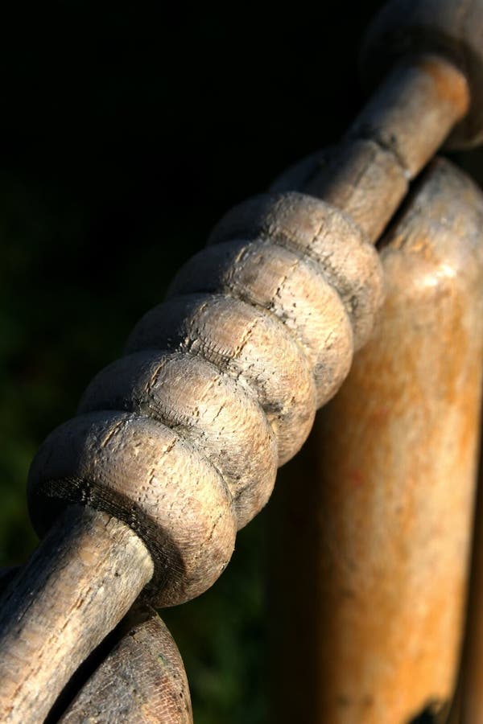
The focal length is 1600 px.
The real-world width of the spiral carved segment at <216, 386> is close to 0.048 m.
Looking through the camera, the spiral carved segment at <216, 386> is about 0.373 m away.
